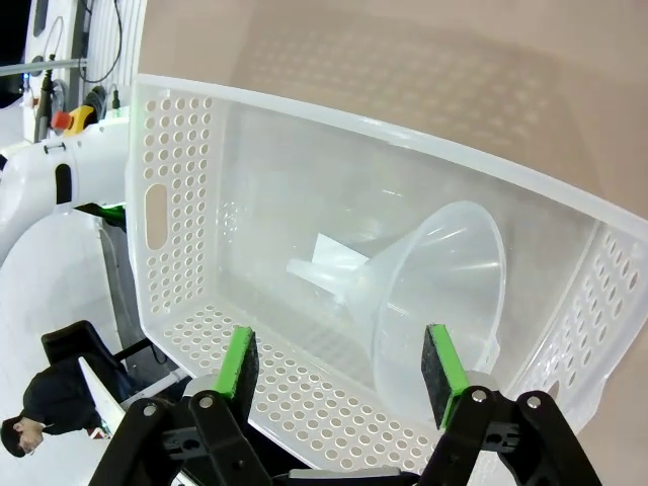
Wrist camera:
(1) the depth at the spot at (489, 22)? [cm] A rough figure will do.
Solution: The depth is 15cm.
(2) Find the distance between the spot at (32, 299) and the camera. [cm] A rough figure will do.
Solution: It's roughly 206cm from the lens.
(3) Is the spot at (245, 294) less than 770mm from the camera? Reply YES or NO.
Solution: YES
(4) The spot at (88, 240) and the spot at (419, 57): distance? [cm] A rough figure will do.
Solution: I get 283cm.
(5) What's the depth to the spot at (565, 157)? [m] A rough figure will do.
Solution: 0.15m, roughly.
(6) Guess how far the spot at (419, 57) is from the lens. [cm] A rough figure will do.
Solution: Estimated at 17cm.
